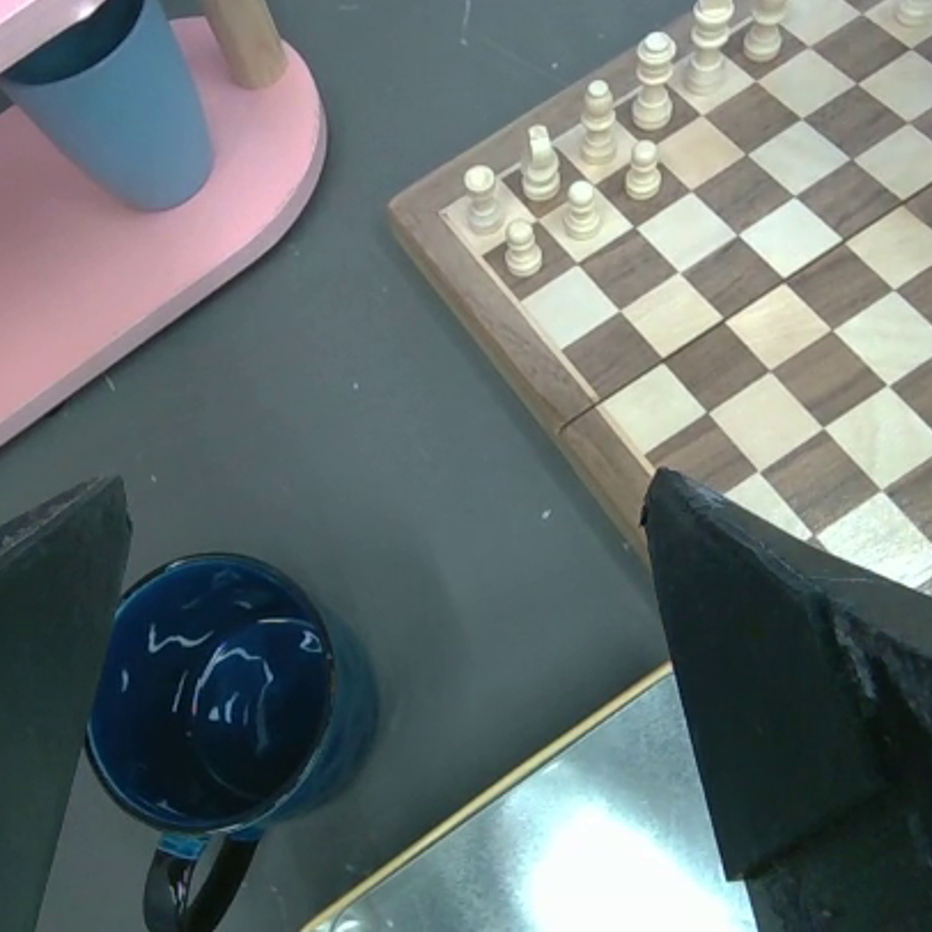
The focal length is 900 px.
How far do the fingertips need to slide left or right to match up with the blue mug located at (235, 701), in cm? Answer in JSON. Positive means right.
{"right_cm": -5.8}
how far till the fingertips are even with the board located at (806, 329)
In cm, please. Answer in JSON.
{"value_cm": 16.8}
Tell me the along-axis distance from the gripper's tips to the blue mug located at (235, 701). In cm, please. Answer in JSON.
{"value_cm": 5.2}
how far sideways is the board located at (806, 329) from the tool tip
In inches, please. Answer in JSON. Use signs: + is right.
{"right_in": 6.7}
